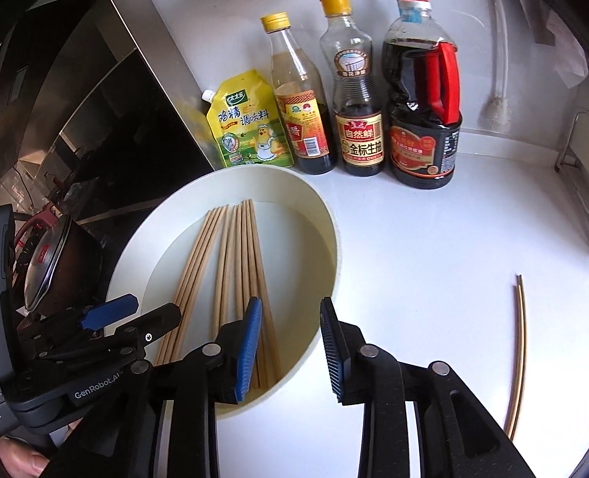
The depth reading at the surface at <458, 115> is 19.3 cm.
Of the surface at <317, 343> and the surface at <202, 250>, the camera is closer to the surface at <317, 343>.
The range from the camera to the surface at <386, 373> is 6.3 cm.
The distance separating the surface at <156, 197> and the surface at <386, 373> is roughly 52.4 cm.
